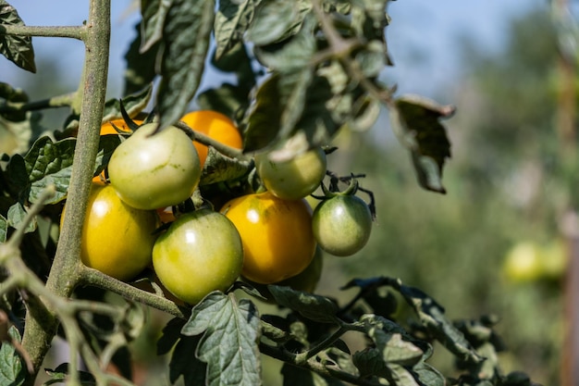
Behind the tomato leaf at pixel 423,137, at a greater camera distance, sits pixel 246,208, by 90 millimetres.
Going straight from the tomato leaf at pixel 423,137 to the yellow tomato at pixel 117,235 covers 161 millimetres.
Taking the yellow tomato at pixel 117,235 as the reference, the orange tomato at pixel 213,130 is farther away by 88 millimetres.
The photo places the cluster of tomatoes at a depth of 527 millimetres.
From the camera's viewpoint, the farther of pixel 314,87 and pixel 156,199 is pixel 156,199.
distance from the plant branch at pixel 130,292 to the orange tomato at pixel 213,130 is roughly 134 millimetres
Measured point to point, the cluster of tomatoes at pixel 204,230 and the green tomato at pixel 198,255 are 13 millimetres apart.
